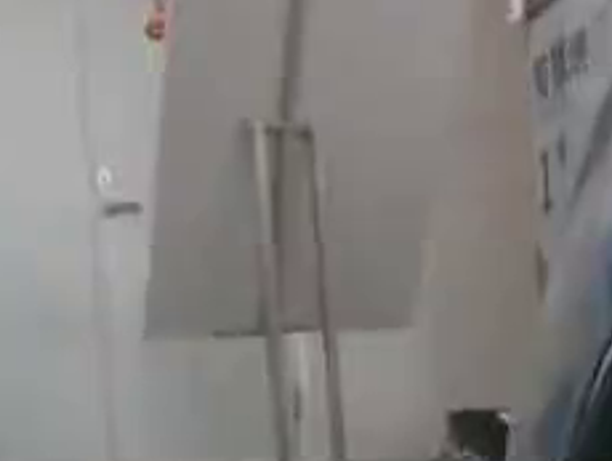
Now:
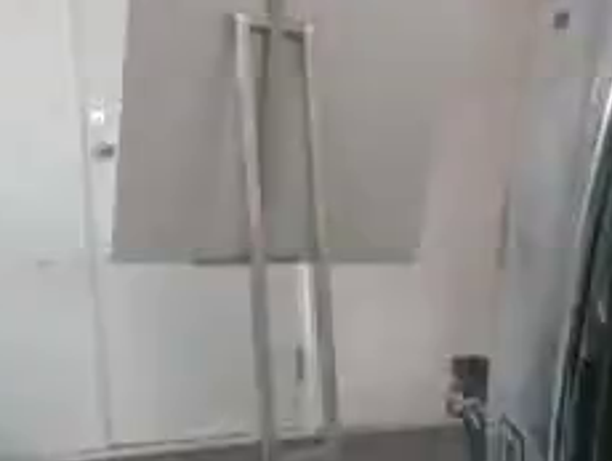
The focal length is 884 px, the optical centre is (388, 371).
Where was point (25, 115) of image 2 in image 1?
[36, 176]
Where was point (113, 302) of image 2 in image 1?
[120, 350]
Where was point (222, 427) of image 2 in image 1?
out of view
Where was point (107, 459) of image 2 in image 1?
out of view
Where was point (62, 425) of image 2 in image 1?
out of view
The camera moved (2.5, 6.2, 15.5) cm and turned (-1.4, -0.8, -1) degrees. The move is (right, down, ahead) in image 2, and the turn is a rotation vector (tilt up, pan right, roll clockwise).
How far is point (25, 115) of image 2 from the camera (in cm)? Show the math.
Match in image 1: (36, 176)
Lens distortion: small
Corrected for the turn = (36, 176) rotated by (1.4, 0.8, 1) degrees = (52, 148)
Parallax in y = 148 − 115 = 33 px
Pixels from centre = 148 − 371 = -223 px
Depth = (focal length × move down − pixels from centre × move ahead) ÷ parallax = (884 × 6.2 − (-223) × 15.5) ÷ 33 = (5480.8 − (-3456.5)) ÷ 33 = 8937.3 ÷ 33 = 270.8 cm
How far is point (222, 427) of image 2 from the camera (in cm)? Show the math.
Match in image 1: out of view, so can't triangulate
Estimated depth ≈ 302.0 cm
